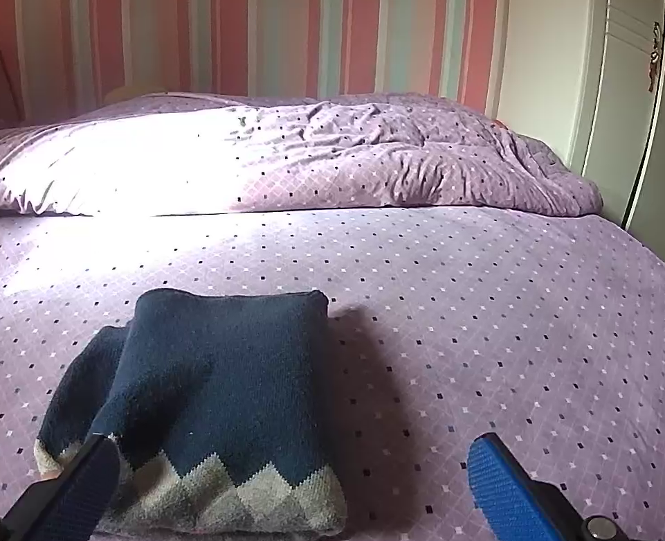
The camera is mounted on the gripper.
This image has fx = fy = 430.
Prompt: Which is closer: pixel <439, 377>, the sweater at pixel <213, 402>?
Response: sweater at pixel <213, 402>

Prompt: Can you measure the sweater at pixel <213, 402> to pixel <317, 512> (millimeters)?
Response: 131

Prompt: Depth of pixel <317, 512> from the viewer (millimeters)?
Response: 278

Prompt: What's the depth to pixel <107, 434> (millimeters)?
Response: 281

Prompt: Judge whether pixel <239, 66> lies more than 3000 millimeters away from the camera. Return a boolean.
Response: False

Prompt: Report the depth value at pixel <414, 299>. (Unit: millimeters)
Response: 646

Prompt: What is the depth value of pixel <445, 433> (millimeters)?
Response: 431

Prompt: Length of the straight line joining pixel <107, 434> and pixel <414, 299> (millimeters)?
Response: 480

